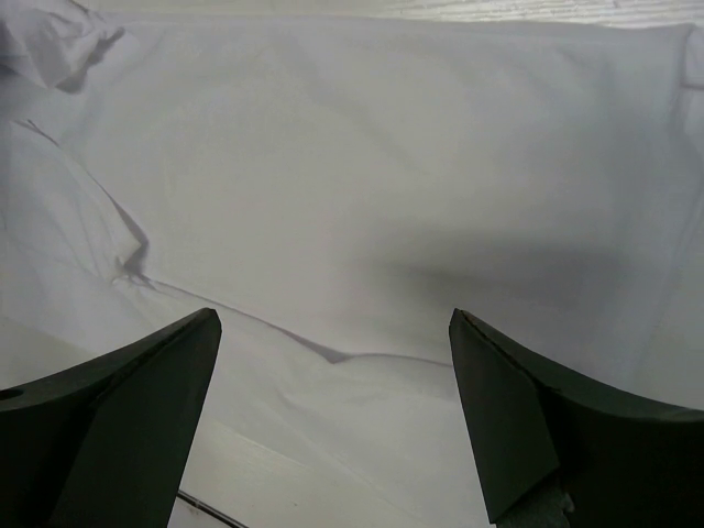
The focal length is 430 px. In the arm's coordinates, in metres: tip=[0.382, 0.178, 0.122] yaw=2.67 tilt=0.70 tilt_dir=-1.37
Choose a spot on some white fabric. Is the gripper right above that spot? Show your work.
White fabric: pixel (50, 37)
Where the gripper would land: (432, 241)
Gap right in the image ≈ -0.305 m
Gap up in the image ≈ 0.117 m
Image right, in the arm's axes = (cos(yaw), sin(yaw)) = (cos(2.67), sin(2.67)) = (-0.891, 0.454)
Image up, in the arm's axes = (-sin(yaw), cos(yaw)) = (-0.454, -0.891)
Move = gap right × image right + gap up × image up = -0.305 × (-0.891, 0.454) + 0.117 × (-0.454, -0.891) = (0.219, -0.243) m
New position = tip + move = (0.382, 0.178) + (0.219, -0.243) = (0.601, -0.065) m
Distance to move = √(0.219² + (-0.243)²) = 0.327 m
Lined up (within 0.02 m)? 0.327 ≥ 0.02, so no
